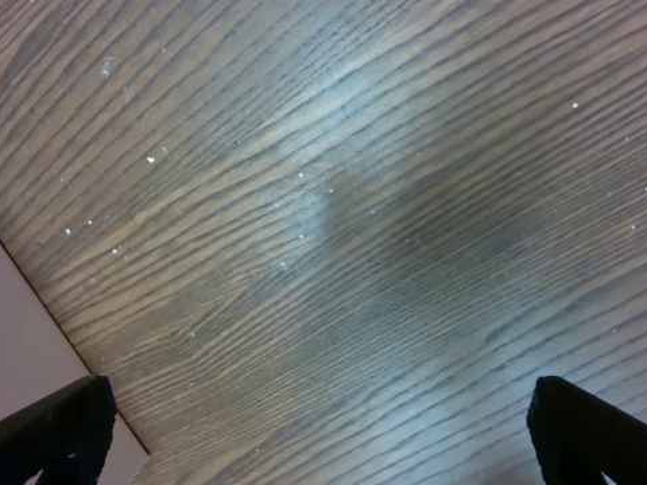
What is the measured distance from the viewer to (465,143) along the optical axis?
0.226 metres

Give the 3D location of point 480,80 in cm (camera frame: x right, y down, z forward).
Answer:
(7.8, -8.1, 21.8)

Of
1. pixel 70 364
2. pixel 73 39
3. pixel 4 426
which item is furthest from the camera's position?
pixel 70 364

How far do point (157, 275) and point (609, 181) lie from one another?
0.258m

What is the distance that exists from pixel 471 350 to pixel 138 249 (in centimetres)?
20.8

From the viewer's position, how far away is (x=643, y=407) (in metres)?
0.246

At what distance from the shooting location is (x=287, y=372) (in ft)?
0.898

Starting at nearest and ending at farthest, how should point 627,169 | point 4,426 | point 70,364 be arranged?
1. point 4,426
2. point 627,169
3. point 70,364

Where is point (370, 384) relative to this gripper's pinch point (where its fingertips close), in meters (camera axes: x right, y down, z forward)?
(0.030, 0.052, 0.173)

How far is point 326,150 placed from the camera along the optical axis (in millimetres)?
237

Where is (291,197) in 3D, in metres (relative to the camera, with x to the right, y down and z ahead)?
(-0.018, -0.025, 0.247)

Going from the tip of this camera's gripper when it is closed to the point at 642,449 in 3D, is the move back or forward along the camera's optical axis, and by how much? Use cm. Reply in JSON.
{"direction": "back", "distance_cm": 3.1}

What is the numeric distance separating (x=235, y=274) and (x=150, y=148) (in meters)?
0.088

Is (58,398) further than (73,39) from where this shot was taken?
No

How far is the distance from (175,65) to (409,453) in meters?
0.270

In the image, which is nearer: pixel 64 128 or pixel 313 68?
pixel 313 68

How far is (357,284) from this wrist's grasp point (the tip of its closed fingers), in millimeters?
160

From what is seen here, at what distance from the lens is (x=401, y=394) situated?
0.266 meters

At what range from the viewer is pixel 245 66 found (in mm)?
233

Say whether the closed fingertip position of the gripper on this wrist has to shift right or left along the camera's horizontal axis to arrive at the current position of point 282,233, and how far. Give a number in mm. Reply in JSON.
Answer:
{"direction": "left", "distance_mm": 22}

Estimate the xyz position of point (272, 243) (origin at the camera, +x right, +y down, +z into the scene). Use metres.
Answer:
(-0.029, 0.000, 0.255)

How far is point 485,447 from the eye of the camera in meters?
0.266

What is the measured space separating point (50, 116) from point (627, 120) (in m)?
0.314

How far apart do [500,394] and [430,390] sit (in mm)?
40

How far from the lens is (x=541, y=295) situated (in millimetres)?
240

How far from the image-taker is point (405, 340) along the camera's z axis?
0.844ft

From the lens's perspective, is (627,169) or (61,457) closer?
(61,457)
